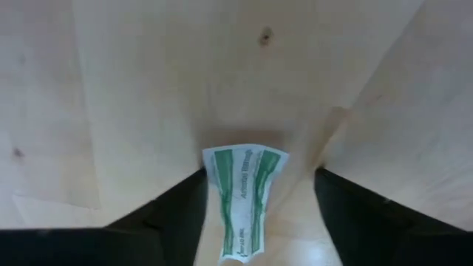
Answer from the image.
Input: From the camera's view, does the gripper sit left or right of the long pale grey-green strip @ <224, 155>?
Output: Right.
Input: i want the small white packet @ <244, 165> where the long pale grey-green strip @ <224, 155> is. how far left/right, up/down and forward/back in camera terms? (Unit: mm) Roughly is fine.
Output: Left 7 mm; up 4 mm; back 3 mm.
